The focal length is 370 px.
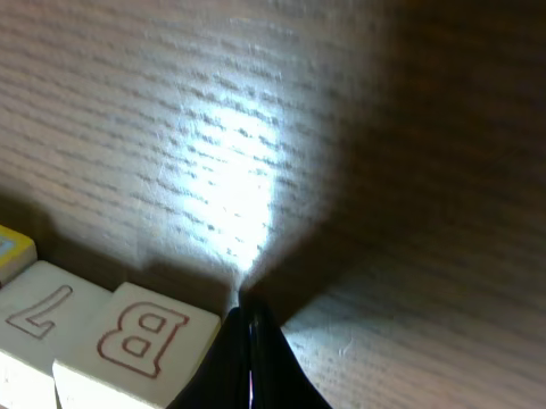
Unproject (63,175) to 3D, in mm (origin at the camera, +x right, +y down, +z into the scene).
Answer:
(-54, -7, 91)

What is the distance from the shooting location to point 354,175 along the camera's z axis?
0.230 feet

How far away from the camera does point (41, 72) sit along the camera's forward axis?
78 millimetres

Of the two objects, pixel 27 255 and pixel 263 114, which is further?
pixel 27 255

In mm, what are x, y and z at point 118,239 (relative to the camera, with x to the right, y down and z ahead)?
(-41, 9, 96)

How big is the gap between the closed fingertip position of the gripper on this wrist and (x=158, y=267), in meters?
0.03

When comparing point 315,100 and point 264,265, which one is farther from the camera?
point 264,265

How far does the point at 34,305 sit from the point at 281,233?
7.2 cm

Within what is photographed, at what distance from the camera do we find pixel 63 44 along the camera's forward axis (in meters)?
0.07

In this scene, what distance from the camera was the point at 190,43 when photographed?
0.07m

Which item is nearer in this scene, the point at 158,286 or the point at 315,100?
the point at 315,100

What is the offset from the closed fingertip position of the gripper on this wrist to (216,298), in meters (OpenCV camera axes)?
(-0.007, -0.010, 0.002)

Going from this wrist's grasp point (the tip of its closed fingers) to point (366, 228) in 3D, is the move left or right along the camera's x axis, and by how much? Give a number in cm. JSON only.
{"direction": "right", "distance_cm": 2.6}

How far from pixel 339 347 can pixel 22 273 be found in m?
0.09

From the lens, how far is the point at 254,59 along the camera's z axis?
0.212 ft

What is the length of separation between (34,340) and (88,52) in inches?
2.81

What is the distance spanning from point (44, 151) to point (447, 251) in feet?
0.31

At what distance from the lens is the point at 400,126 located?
0.06 m

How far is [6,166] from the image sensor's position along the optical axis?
0.10 m

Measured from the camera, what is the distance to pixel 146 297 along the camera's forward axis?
100 mm

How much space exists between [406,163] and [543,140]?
0.064ft

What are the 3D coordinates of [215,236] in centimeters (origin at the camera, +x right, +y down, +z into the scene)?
(-1.4, 0.8, 8.6)

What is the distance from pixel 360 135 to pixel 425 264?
0.03 metres

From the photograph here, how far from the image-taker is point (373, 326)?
0.09 meters
